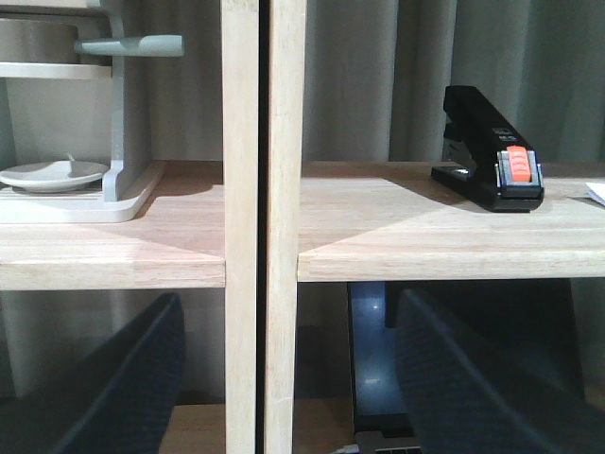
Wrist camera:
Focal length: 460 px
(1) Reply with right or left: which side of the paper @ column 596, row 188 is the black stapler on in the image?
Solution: Left.
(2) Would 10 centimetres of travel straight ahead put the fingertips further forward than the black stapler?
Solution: No.
